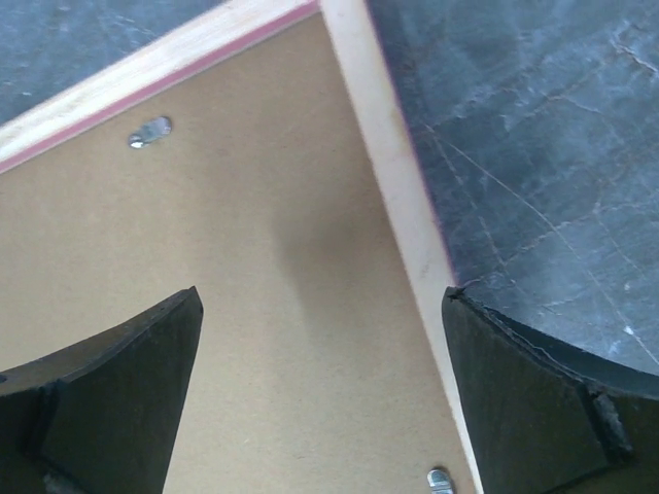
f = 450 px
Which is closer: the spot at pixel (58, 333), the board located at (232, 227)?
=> The board located at (232, 227).
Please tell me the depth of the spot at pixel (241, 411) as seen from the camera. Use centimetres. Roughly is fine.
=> Around 21 centimeters.
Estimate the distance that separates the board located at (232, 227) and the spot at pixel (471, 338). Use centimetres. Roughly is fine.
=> Around 12 centimeters.
